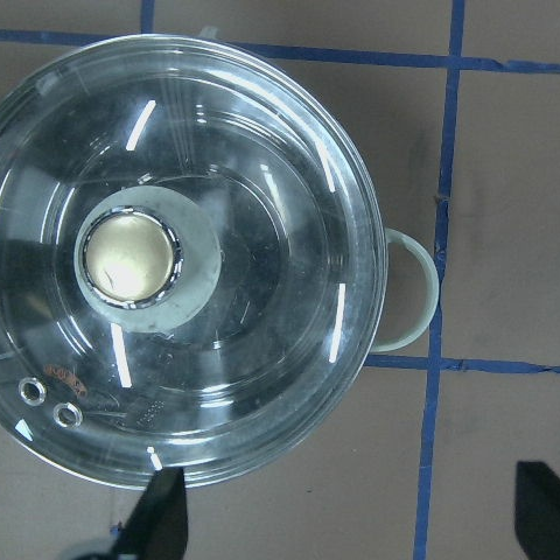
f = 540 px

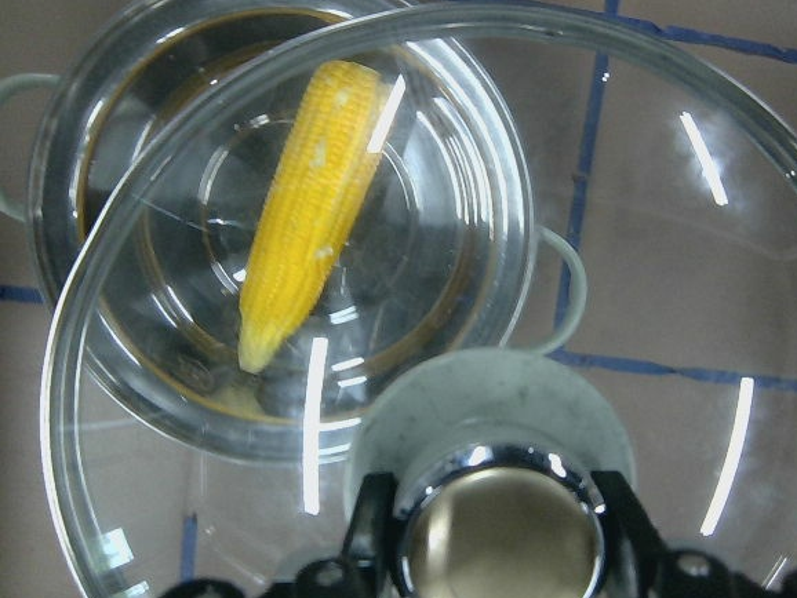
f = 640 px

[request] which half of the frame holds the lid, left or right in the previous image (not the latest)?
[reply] left
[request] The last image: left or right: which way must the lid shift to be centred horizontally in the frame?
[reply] left
